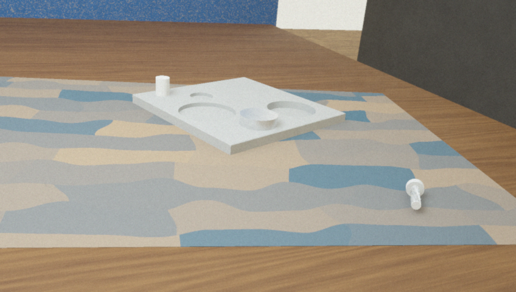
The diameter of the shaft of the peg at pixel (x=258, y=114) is 32 millimetres.
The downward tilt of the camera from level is 23°.
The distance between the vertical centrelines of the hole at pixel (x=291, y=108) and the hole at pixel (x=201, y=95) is 88 millimetres.
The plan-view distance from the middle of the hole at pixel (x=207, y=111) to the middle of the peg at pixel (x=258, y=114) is 50 millimetres.
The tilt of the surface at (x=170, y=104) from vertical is 90°.
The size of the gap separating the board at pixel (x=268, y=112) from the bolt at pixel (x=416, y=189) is 111 millimetres.
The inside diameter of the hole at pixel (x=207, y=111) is 51 millimetres.
